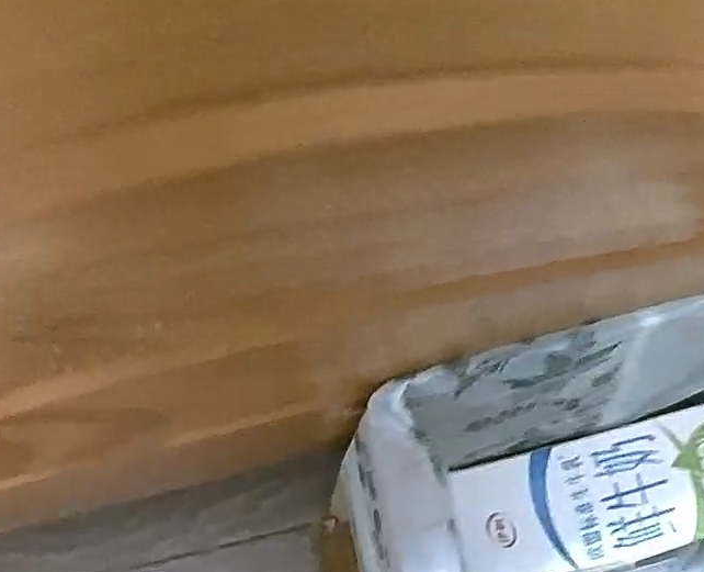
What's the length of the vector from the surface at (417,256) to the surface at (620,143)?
5.2 cm.
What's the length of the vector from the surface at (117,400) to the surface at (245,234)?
8.7 cm.
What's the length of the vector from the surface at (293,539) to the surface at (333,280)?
29.7 cm.
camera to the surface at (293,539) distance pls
40.1 cm.
